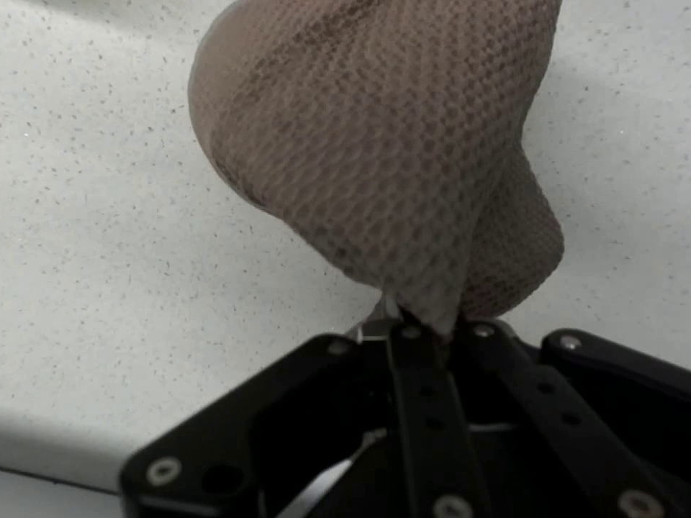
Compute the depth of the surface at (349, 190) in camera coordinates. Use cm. approximately 12.8 cm
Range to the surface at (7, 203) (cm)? approximately 35.9 cm
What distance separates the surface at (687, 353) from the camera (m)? approximately 0.417 m
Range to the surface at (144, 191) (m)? approximately 0.354 m
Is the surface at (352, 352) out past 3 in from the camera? yes
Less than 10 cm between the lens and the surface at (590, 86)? no
